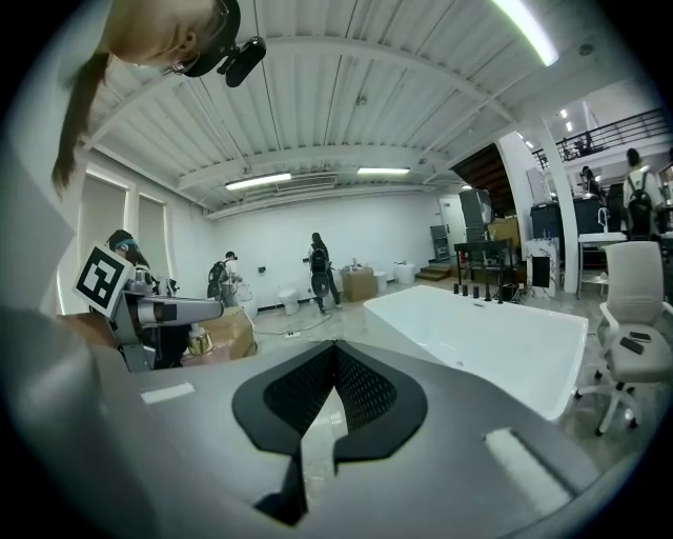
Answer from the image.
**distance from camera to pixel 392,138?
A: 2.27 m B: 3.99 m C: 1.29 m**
A: 2.27 m

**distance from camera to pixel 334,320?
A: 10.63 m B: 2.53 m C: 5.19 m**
B: 2.53 m

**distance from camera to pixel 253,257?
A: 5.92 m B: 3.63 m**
B: 3.63 m

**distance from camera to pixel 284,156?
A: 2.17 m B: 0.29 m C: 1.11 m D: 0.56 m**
A: 2.17 m

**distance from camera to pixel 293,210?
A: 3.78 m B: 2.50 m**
A: 3.78 m

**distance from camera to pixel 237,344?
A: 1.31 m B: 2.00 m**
A: 1.31 m

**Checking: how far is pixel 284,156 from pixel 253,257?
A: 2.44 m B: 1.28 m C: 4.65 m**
A: 2.44 m

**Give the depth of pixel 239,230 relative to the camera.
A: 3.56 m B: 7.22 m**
A: 3.56 m

